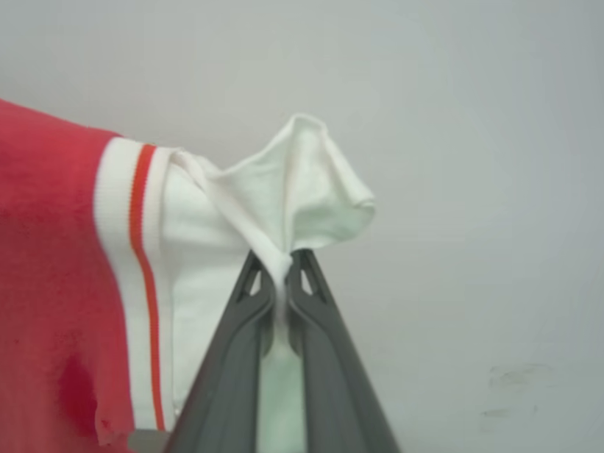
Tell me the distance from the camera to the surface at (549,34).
12.4 inches
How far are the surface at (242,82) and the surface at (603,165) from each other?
15.8 inches
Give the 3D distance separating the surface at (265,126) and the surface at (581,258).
13.4 inches
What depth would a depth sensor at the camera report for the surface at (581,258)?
14.3 inches
